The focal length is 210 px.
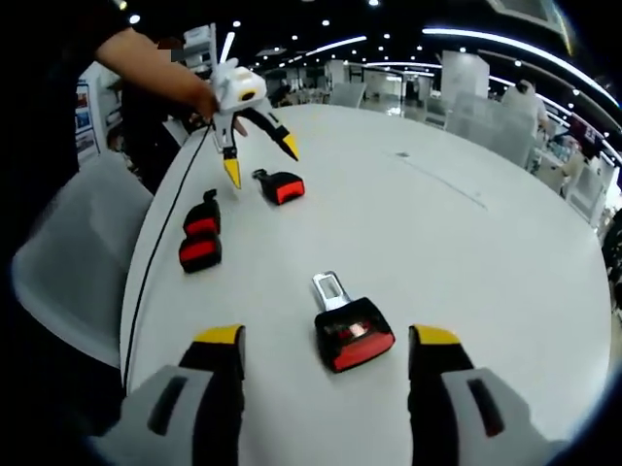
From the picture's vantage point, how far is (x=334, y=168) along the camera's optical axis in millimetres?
388

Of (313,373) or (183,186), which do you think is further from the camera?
(183,186)

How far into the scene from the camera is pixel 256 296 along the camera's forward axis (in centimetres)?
18.4

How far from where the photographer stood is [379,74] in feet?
14.02

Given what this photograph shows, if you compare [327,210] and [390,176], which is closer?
[327,210]

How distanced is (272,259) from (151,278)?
173 millimetres

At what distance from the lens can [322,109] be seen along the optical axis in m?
1.16

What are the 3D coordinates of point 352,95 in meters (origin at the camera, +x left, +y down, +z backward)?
(-0.263, -1.107, -1.295)

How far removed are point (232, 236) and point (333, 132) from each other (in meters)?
0.55

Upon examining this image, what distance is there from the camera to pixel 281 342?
15.0 cm

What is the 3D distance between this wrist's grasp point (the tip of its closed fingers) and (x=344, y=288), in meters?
0.07

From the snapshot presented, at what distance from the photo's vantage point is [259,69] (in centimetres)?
431.1

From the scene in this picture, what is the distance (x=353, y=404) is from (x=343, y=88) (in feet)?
6.24

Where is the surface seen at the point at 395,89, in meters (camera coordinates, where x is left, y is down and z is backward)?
(-2.175, -4.216, -4.392)

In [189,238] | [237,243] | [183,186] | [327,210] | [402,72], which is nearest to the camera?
[189,238]

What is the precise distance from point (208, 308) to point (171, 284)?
0.07m

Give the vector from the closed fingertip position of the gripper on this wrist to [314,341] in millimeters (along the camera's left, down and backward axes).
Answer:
(7, 21, -24)

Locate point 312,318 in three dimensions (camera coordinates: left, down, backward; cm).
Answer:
(0.5, 6.8, -16.5)

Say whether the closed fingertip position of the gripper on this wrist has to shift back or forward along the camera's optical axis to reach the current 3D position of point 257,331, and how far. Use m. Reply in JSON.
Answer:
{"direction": "forward", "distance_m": 0.032}

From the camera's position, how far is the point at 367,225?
0.826 ft

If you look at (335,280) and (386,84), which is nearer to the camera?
(335,280)

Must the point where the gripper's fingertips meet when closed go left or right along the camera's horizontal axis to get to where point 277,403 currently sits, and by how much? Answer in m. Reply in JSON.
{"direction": "left", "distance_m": 0.034}

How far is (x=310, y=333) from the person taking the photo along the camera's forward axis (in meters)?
0.15

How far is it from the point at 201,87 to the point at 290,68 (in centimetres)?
624.1

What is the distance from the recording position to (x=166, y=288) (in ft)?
0.62

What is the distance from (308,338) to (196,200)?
1.065 ft

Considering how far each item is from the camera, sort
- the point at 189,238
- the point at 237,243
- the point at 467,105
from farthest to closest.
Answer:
the point at 467,105, the point at 237,243, the point at 189,238
